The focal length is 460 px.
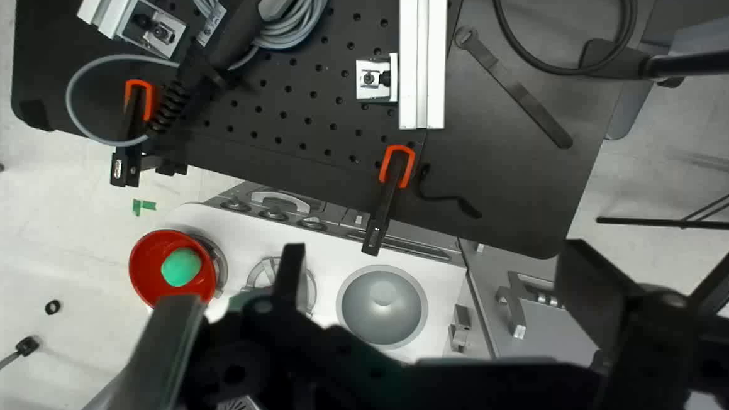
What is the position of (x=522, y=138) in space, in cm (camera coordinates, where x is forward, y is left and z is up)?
(57.8, -19.5, 8.3)

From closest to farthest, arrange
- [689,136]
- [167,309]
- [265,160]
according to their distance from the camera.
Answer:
[167,309], [265,160], [689,136]

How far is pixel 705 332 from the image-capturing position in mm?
114

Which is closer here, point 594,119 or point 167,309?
point 167,309

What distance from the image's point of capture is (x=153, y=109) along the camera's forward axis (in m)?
0.59

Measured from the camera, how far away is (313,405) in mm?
98

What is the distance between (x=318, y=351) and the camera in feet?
0.29

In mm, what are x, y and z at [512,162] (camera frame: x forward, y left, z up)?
(587, -186, 53)

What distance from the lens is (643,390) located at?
0.08m

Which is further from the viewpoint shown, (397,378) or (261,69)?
(261,69)

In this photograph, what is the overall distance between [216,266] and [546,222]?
550mm

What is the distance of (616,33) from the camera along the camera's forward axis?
53.5 centimetres

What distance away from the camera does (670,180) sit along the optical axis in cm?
121.8

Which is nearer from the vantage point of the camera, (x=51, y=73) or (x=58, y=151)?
(x=51, y=73)

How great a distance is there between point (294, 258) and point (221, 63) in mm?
456

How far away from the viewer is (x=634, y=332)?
3.89 inches

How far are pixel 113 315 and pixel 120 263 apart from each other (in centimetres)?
18.1

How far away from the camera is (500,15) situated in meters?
0.54

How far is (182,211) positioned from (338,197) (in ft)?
1.21

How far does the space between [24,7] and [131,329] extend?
1090mm

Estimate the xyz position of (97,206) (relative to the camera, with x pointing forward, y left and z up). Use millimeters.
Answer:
(1356, 796, -5)

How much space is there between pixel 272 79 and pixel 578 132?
385mm

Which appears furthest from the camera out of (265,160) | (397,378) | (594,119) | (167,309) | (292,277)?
(265,160)
